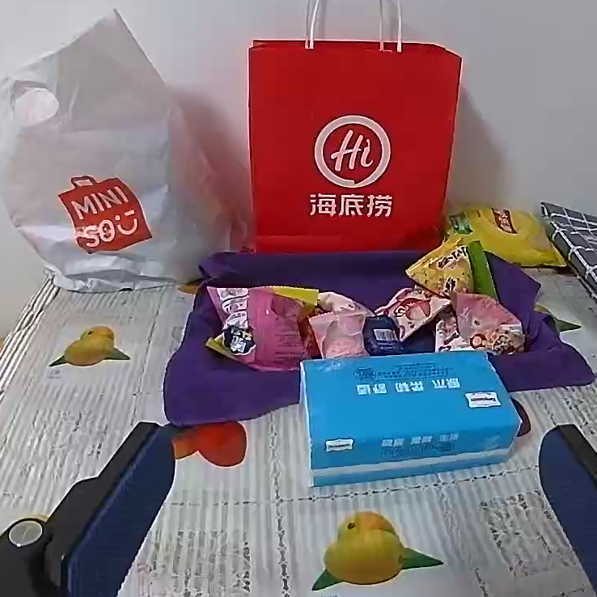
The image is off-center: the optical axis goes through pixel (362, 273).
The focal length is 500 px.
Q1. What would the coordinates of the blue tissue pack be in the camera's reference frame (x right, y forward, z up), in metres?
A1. (0.035, 0.340, -0.085)

